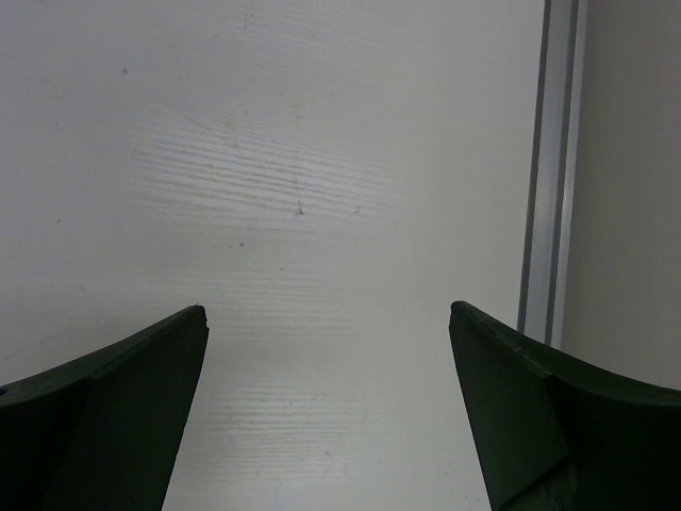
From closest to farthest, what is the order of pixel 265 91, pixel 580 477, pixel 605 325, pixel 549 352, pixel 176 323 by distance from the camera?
pixel 580 477 < pixel 549 352 < pixel 176 323 < pixel 265 91 < pixel 605 325

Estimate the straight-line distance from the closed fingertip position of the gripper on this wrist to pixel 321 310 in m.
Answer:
0.120

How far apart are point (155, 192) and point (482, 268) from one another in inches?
8.88

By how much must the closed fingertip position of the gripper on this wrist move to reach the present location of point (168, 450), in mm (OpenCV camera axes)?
(-43, 34, -34)

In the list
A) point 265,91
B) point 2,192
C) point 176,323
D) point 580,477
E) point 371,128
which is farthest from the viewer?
point 371,128

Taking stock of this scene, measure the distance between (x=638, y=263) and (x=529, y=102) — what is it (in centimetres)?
15.2

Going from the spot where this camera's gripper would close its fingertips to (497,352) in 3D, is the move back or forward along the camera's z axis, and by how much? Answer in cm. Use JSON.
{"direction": "back", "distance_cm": 4.6}

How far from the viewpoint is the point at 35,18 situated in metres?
0.212

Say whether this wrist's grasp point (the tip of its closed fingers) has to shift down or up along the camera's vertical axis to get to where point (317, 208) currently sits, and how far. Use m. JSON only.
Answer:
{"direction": "up", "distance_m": 0.051}

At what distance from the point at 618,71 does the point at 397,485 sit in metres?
0.379

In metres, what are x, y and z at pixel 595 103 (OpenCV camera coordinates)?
(0.222, -0.136, 0.365)

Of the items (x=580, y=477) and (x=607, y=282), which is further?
(x=607, y=282)

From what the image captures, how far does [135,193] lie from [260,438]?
0.529 feet

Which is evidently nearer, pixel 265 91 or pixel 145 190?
pixel 145 190

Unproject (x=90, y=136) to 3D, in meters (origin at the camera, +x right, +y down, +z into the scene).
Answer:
(-0.134, -0.065, 0.222)

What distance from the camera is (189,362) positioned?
132 millimetres

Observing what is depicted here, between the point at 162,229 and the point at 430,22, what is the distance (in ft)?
0.741

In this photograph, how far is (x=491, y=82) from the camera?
1.012ft

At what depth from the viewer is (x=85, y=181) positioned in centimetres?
22.2

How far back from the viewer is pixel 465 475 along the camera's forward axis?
0.309m

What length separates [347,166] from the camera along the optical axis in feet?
0.891

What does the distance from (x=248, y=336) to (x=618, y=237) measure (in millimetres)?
305

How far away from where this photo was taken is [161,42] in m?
0.232

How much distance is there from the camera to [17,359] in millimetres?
213

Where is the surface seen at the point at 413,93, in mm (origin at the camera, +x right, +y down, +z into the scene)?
(48, -113, 287)

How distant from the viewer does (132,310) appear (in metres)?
0.231

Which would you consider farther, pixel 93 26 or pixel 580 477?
pixel 93 26
